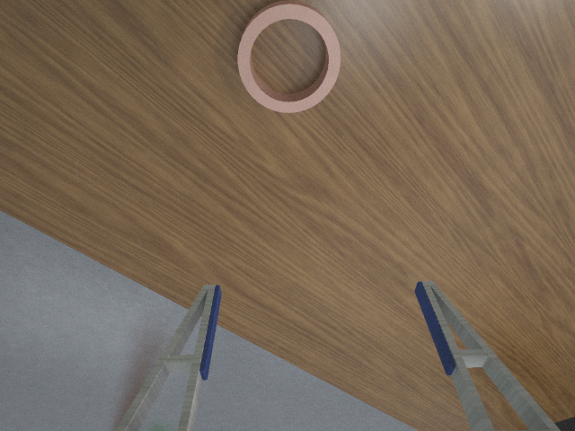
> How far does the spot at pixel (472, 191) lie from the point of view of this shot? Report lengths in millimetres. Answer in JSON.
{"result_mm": 473}
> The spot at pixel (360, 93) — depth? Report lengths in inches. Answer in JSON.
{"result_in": 15.2}
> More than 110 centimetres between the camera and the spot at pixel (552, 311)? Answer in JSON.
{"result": false}
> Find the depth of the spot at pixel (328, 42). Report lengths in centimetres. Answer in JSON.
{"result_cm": 33.2}
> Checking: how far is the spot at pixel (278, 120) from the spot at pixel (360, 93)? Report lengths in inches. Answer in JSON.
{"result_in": 3.7}
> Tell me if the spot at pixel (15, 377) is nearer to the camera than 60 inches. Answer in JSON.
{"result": false}
